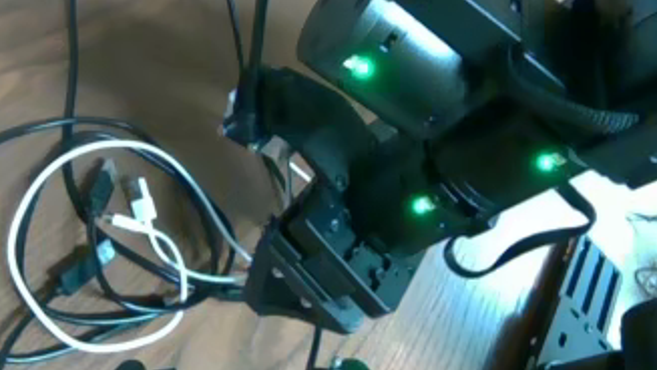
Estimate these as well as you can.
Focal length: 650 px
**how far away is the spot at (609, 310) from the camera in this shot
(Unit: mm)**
620 millimetres

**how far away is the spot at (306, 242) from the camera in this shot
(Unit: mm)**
309 millimetres

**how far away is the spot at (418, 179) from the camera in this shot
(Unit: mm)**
293 millimetres

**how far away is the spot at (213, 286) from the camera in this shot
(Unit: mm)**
403 millimetres

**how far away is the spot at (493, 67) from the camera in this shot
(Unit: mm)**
237 millimetres

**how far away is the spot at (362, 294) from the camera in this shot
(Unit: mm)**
315 millimetres

